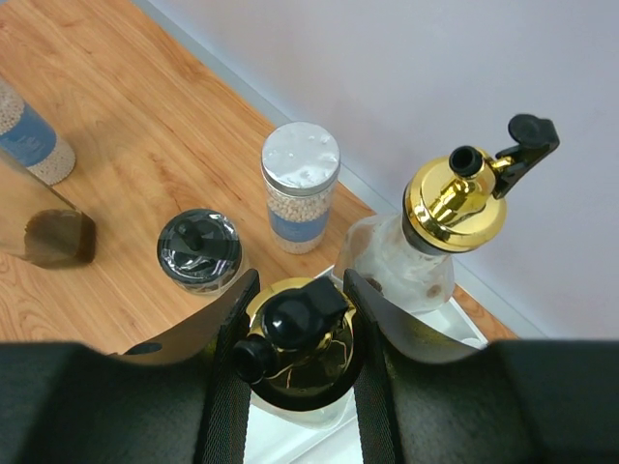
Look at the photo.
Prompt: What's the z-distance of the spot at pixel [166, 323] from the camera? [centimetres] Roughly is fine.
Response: 37 cm

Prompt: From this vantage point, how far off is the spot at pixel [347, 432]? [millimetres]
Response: 334 mm

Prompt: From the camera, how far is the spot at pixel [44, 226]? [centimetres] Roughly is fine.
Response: 32 cm

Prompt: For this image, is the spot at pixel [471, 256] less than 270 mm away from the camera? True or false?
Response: false

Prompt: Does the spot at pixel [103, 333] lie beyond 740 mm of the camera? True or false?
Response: false

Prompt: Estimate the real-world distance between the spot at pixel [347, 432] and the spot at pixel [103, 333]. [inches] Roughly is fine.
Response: 10 in

